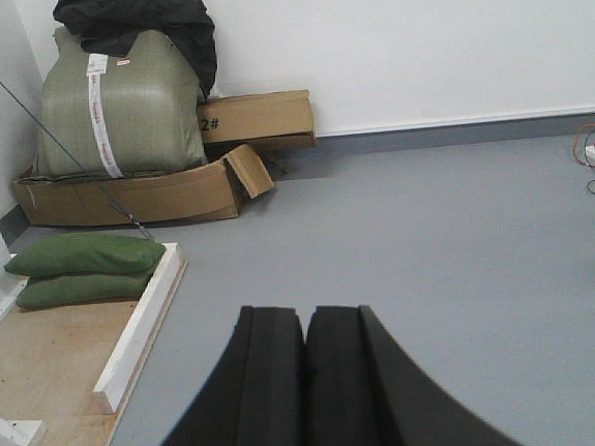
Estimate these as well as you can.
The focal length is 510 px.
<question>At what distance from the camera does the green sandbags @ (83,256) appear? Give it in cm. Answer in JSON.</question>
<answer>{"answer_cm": 161.6}</answer>
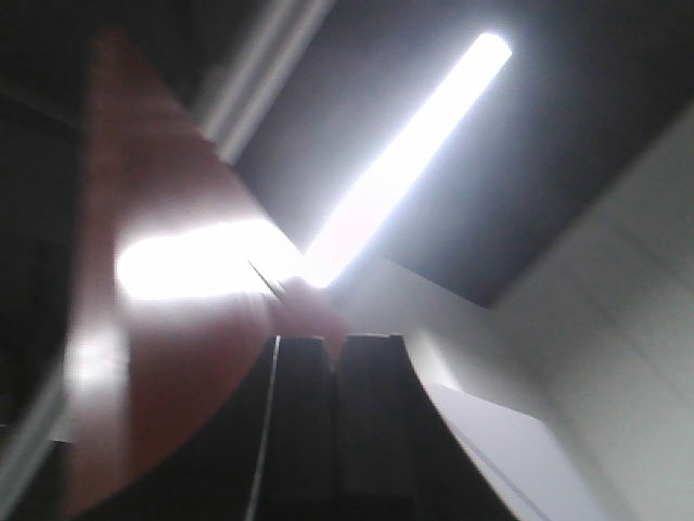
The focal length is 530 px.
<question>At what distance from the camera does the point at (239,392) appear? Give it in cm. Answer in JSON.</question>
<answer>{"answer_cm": 9.5}</answer>
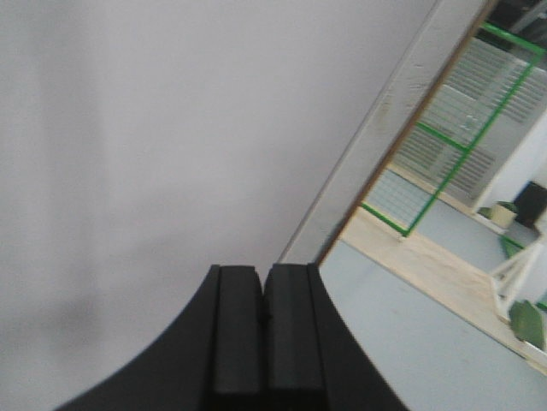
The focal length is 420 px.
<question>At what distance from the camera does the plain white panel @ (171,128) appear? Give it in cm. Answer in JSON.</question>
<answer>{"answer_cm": 32.8}</answer>
